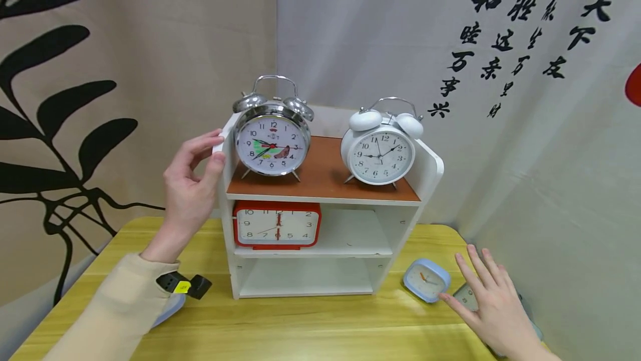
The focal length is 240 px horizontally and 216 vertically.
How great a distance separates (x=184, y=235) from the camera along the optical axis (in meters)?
0.286

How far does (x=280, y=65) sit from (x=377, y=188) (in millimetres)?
318

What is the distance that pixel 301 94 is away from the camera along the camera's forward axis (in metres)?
0.498

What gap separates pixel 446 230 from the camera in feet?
2.649

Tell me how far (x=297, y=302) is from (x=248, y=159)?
37.3cm

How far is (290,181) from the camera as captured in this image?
14.72 inches

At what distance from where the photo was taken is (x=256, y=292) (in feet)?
1.701

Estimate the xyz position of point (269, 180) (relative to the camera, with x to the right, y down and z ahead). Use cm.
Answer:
(-8.5, -0.1, 37.0)

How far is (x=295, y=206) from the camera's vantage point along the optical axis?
1.307ft

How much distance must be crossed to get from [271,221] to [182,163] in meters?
0.183

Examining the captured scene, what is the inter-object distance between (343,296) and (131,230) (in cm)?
57.6

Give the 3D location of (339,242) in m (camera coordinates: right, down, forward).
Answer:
(0.029, 0.137, 0.478)

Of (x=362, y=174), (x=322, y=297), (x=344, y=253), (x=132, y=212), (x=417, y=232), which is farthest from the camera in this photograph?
(x=417, y=232)

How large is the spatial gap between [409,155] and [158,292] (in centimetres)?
37.8

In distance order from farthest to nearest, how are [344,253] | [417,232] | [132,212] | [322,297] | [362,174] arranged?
[417,232], [132,212], [322,297], [344,253], [362,174]

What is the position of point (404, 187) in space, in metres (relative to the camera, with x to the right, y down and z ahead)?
(0.136, 0.013, 0.410)

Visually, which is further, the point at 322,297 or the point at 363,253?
the point at 322,297

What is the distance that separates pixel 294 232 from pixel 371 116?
25.9 cm

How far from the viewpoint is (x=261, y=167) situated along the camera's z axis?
1.165ft

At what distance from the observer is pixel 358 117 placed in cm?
34.2

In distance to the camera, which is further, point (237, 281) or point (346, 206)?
point (346, 206)

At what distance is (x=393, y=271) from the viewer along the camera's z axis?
26.30 inches

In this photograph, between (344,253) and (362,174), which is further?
(344,253)
